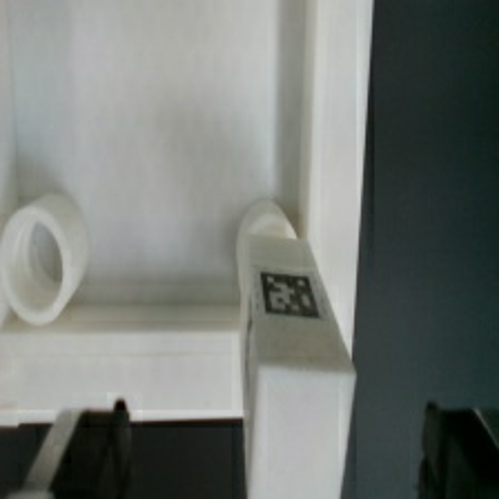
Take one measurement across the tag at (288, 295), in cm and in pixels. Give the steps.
Real span ~ 1.9 cm
Edge pixels: (263, 295), (312, 295)
Span in pixels = 312 - 263 = 49 px
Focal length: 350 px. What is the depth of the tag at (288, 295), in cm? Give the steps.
Depth = focal length * real span / span in pixels = 350 * 1.9 / 49 = 13.6 cm
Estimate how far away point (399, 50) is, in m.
0.200
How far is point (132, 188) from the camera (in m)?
0.191
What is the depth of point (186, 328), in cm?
18.0
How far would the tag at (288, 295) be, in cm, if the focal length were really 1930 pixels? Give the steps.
Depth = focal length * real span / span in pixels = 1930 * 1.9 / 49 = 74.8 cm
